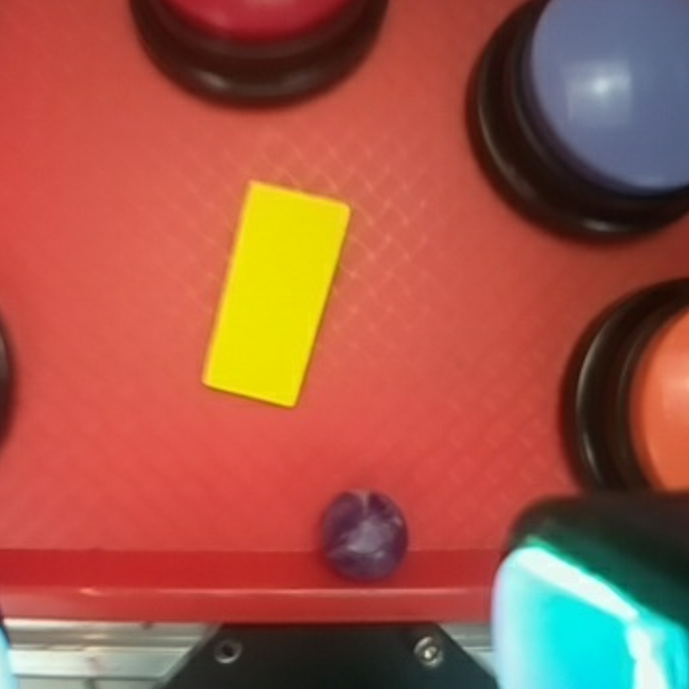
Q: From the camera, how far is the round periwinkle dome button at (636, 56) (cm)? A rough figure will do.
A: approx. 18 centimeters
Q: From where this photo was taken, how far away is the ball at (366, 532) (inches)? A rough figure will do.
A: approx. 7 inches
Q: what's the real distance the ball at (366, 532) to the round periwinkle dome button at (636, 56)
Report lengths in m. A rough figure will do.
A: approx. 0.16 meters
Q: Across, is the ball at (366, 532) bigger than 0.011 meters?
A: yes
